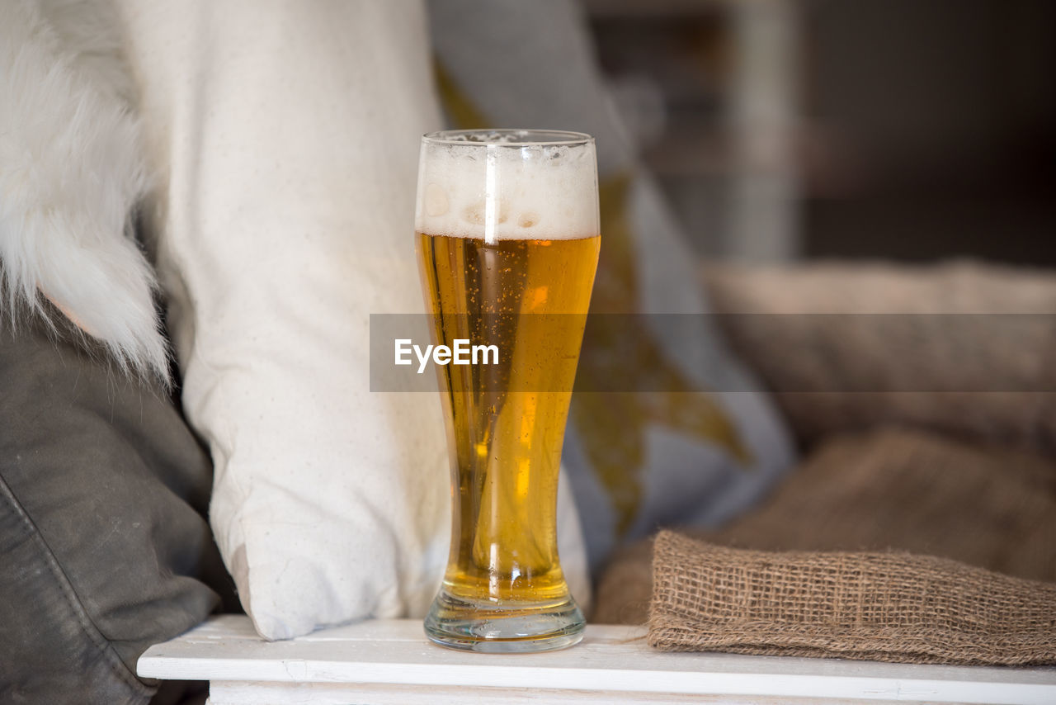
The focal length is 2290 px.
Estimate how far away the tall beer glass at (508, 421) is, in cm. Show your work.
Edge pixels: (508, 128), (508, 651)
Real span ≈ 22.4 cm
Span in the image = 651 - 128 = 523 px
Depth = focal length · real span / span in the image = 2290 · 22.4 / 523 = 98.1 cm
